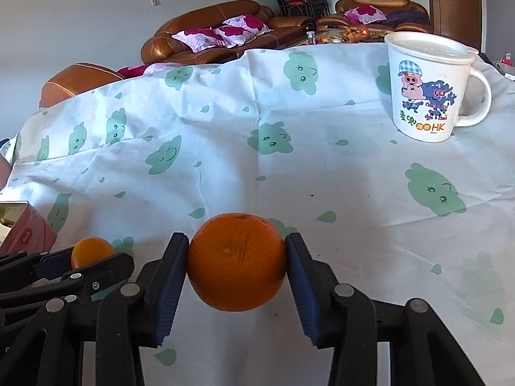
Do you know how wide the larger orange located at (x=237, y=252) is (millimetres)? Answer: 42 mm
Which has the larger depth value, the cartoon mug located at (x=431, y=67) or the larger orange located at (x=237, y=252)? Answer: the cartoon mug
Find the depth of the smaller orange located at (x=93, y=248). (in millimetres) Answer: 161 mm
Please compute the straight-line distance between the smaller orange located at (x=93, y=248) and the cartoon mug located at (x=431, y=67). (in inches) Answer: 12 in
